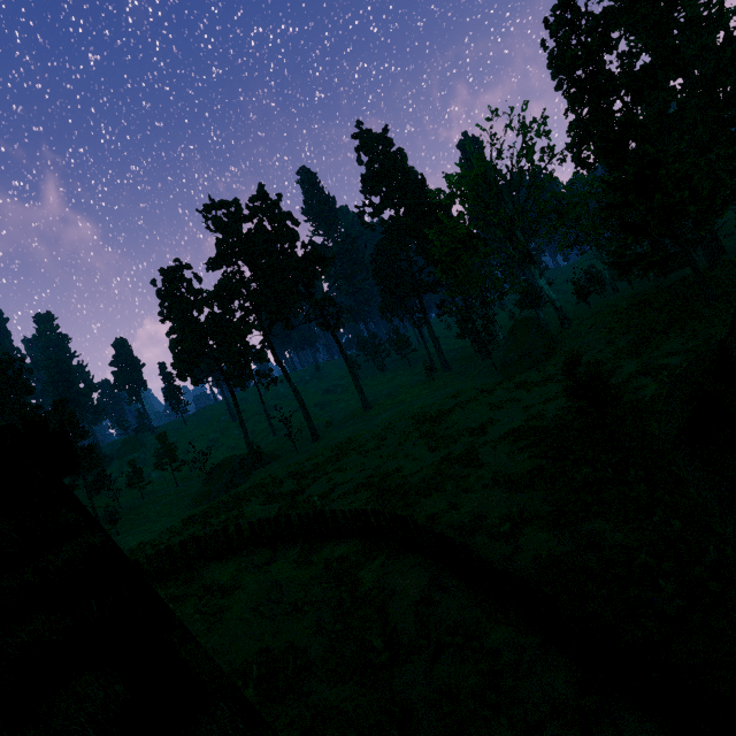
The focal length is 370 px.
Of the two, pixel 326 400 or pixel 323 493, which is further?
pixel 326 400

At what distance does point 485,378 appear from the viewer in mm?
42531

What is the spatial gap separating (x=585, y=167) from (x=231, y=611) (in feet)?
129

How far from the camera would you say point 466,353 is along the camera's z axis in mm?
68750

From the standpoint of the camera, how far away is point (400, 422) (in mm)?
35969

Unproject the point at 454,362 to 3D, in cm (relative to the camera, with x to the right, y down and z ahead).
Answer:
(1573, -94, 6669)

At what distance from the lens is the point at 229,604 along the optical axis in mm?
13641

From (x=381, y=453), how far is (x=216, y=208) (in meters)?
41.4

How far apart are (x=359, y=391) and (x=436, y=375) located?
14285mm

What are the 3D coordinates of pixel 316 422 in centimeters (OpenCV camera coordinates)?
(-896, 956, 6444)

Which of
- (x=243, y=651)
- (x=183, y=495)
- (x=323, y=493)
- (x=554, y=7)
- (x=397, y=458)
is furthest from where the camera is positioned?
(x=183, y=495)

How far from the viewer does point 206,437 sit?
77.2 metres

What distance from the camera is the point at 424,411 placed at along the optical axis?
36562 mm

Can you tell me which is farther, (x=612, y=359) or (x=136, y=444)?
(x=136, y=444)

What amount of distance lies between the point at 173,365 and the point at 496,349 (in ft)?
159

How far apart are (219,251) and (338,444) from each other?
109 ft

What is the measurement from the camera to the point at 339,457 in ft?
105

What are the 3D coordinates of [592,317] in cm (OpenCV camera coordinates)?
(2196, -489, 3594)

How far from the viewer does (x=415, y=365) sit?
76.1m

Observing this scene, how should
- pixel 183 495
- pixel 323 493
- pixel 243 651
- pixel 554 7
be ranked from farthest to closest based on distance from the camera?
pixel 183 495 → pixel 554 7 → pixel 323 493 → pixel 243 651

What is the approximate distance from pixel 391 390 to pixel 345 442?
26.0 metres

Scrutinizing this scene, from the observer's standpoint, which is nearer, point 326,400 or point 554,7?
point 554,7

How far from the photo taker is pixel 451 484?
1600 cm
